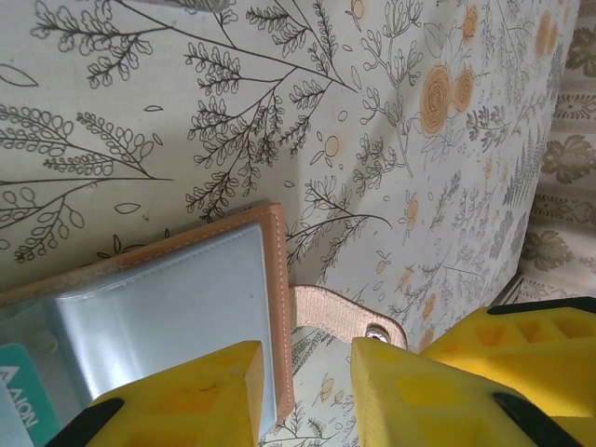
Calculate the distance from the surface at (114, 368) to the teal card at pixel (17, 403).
2.0 centimetres
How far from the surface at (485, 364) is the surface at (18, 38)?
14.0 centimetres
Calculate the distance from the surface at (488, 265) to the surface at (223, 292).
37.3 centimetres
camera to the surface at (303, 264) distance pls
15.9 centimetres
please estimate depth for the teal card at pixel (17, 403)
7.9 centimetres
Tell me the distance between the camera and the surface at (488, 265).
40.5 centimetres
